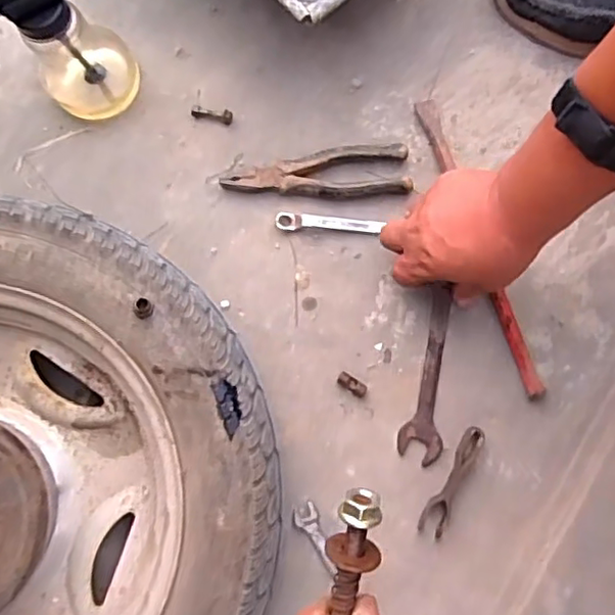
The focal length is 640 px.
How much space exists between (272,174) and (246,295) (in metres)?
0.110

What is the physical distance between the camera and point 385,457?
1.742ft

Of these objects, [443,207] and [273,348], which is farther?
[273,348]

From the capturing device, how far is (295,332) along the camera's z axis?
0.550 metres

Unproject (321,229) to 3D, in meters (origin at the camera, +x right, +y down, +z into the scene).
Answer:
(0.013, -0.069, 0.557)

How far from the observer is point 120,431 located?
0.506 meters

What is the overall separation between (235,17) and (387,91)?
169mm

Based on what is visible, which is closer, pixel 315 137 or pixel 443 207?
pixel 443 207

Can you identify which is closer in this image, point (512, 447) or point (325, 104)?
point (512, 447)

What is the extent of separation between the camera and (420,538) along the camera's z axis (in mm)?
514

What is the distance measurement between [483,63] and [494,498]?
15.56 inches

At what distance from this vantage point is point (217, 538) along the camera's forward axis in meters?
0.451

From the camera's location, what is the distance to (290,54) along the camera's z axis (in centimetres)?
59.9

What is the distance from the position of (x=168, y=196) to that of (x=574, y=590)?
47.3cm

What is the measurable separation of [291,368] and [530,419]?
0.205m

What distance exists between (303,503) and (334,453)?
0.045 metres

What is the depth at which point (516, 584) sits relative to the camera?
0.506m

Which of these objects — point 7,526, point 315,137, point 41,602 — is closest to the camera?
point 7,526

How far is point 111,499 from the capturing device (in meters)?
0.504

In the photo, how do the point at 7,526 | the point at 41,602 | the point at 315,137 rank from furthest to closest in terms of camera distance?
the point at 315,137 → the point at 41,602 → the point at 7,526

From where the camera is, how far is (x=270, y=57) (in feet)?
1.959

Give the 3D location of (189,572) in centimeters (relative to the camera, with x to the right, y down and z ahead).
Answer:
(-7.6, 17.5, 44.8)

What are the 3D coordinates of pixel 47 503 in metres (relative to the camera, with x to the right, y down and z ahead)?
(-0.172, 0.129, 0.458)
